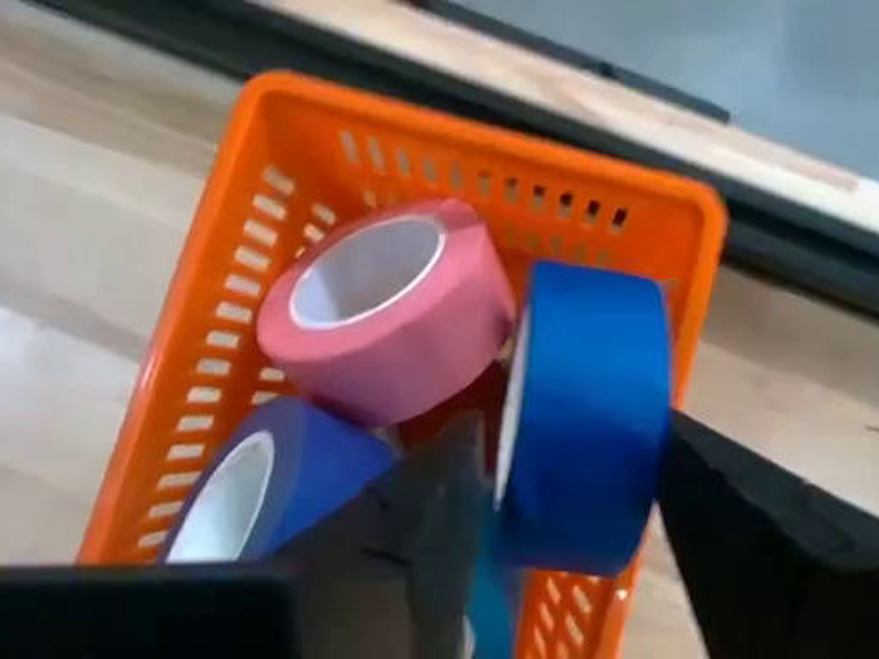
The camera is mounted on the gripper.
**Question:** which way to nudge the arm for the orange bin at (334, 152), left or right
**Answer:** left

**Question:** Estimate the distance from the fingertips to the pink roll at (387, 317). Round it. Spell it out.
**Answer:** five centimetres

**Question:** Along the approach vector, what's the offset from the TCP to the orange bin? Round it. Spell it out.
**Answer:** six centimetres

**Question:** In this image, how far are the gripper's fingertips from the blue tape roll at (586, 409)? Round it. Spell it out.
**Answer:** two centimetres

